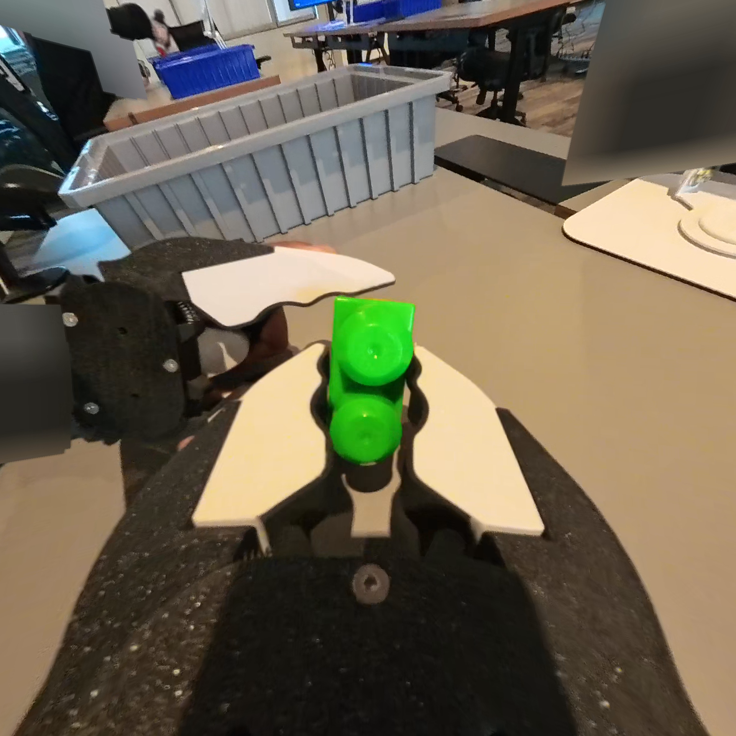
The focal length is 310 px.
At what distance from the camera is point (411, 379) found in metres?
0.127

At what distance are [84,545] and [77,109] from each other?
7.475 feet

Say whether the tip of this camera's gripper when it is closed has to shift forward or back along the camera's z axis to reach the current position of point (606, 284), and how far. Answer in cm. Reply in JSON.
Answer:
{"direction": "forward", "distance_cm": 10.0}

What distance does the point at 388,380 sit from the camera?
0.343ft

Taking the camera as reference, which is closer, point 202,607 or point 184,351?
point 202,607

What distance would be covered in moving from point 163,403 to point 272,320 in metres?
0.073

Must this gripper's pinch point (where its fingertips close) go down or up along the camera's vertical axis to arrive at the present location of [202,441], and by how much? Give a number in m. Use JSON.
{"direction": "down", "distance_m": 0.027}

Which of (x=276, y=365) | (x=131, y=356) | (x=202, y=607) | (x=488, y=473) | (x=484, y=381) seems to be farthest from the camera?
(x=276, y=365)

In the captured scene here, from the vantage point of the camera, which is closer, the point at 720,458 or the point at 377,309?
the point at 377,309

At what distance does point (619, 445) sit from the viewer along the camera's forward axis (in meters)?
0.167

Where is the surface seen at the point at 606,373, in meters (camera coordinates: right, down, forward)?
(0.151, 0.004, 0.195)

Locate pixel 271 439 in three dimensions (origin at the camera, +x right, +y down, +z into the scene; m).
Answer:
(-0.025, 0.019, 0.081)

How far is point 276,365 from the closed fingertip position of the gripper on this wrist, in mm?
118

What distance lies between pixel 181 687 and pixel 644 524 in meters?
0.187

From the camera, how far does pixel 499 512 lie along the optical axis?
66 mm

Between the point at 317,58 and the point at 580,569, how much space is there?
18.167 feet

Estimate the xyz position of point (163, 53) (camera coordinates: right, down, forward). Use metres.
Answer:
(-1.081, -1.663, 1.635)

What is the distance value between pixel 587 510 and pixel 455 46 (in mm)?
2745

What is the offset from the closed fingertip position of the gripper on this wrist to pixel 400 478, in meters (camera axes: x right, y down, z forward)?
(0.018, 0.070, 0.029)

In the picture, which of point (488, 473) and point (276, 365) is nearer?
point (488, 473)

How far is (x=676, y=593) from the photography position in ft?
0.416

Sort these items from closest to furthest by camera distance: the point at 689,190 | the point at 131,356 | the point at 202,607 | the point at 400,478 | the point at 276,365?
the point at 202,607 < the point at 131,356 < the point at 400,478 < the point at 276,365 < the point at 689,190

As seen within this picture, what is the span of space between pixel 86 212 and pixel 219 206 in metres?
0.420

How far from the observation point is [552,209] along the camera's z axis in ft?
1.110

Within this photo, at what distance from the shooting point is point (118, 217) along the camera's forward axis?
0.997 feet

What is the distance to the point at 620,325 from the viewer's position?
0.713 feet

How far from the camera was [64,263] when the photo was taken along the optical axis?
0.428 meters
